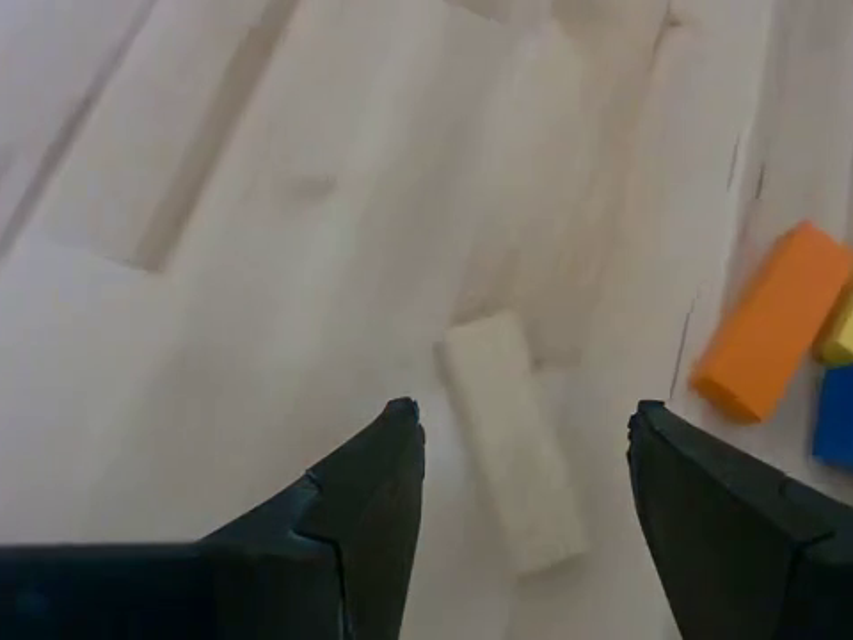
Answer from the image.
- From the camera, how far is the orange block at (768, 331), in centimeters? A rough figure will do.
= 19
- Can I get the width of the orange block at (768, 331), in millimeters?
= 26
